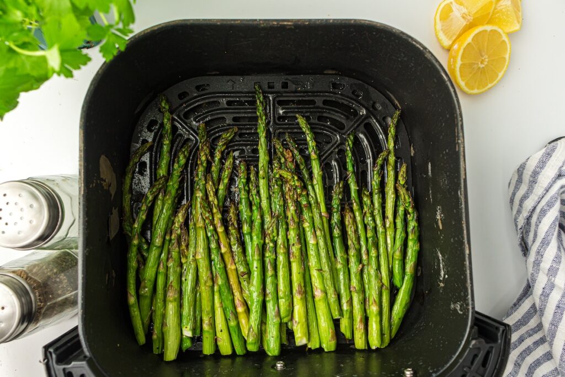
The camera sees the bundle of asparagus at a depth of 355 mm.
The asparagus spear at pixel (203, 250) sits 354 mm from the camera.
The perforated basket bottom at pixel (283, 109) has a depth from the camera of 381 mm.
The camera's distance to the surface at (534, 98) comes out to 389 mm.
The segment joining the asparagus spear at pixel (203, 250) and the perforated basket bottom at pixel (283, 109) has a length of 122 mm.
The depth at the surface at (236, 79) is 378 mm.
Relative to the camera, the surface at (242, 121) sits at a depth of 382 mm.
The surface at (520, 221) is at a depth of 369 mm.
